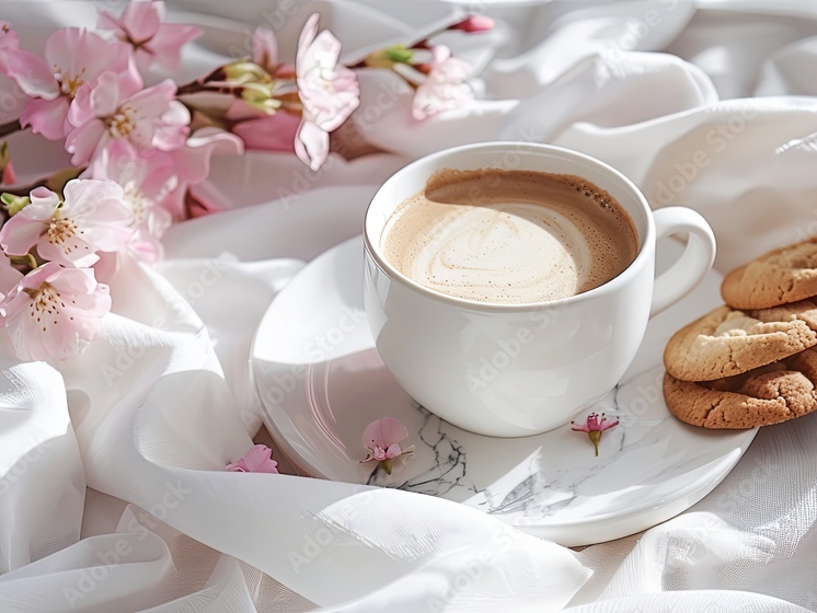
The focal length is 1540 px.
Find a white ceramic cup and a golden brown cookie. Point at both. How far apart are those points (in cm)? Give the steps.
White ceramic cup: pixel (531, 336), depth ≈ 45.7 cm
Golden brown cookie: pixel (761, 393), depth ≈ 48.0 cm
Difference across the image ≈ 7.6 cm
Depth difference = 48.0 − 45.7 = 2.3 cm
Straight-line distance = √(difference across the image² + depth difference²) = √(7.6² + 2.3²) = 7.9 cm
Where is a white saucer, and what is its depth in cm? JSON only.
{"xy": [467, 464], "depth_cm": 48.5}
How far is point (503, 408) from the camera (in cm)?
47.6
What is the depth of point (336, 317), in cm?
53.9
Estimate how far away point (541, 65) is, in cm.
61.2
